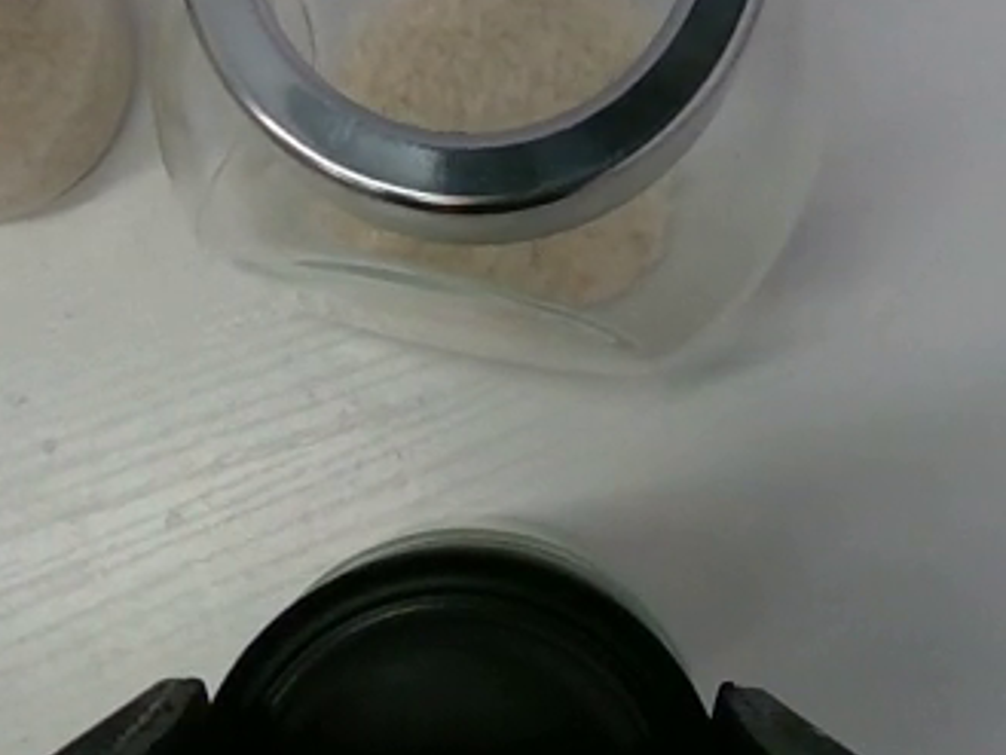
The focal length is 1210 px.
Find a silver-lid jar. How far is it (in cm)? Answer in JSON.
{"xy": [484, 87], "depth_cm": 23.6}
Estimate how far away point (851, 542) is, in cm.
23.6
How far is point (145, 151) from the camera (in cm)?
24.0
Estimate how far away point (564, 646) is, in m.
0.124
